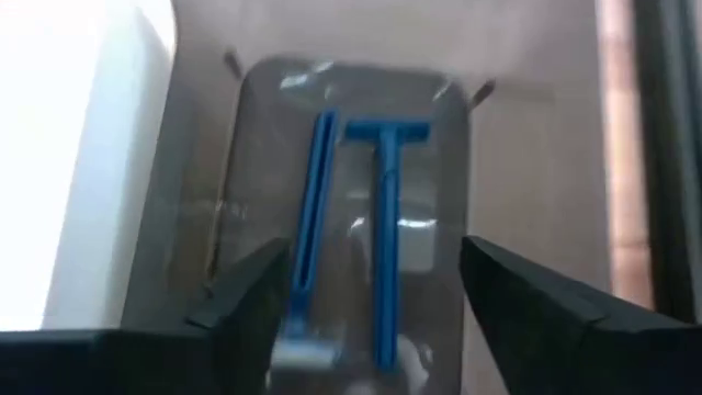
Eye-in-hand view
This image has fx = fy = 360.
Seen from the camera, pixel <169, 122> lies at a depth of 175 millimetres.
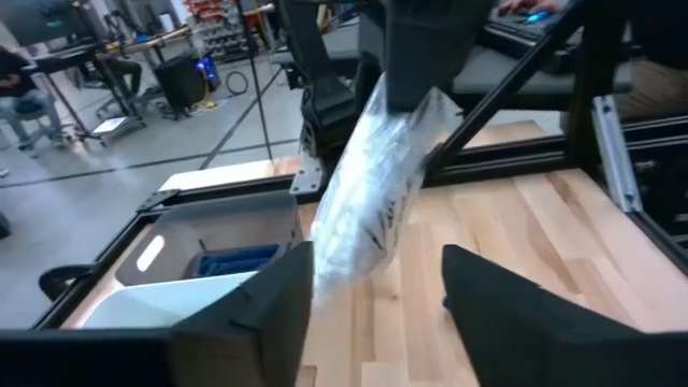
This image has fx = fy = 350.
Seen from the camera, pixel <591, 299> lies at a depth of 335 millimetres.
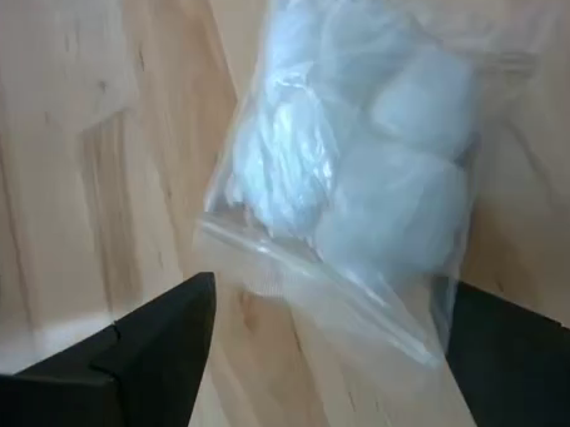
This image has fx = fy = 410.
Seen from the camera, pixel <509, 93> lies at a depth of 117 millimetres.
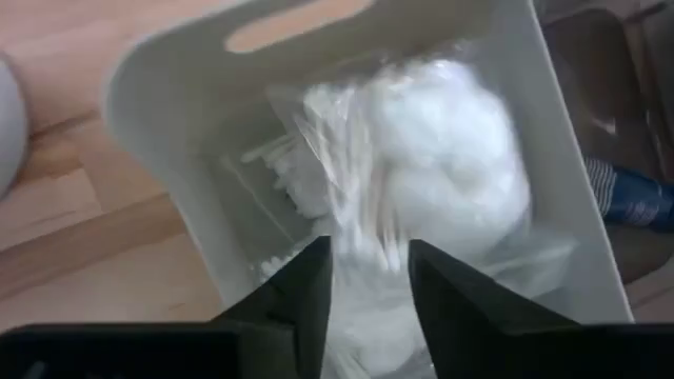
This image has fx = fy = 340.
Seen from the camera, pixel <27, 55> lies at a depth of 157 millimetres.
